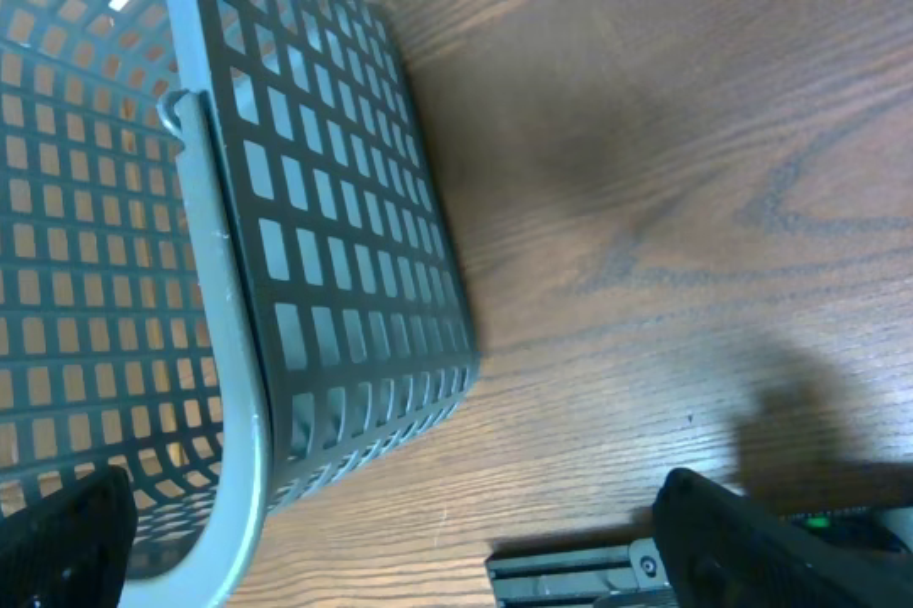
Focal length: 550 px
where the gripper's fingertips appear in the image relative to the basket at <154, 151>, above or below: below
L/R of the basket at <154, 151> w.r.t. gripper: left
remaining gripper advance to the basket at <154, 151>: 15.2 inches
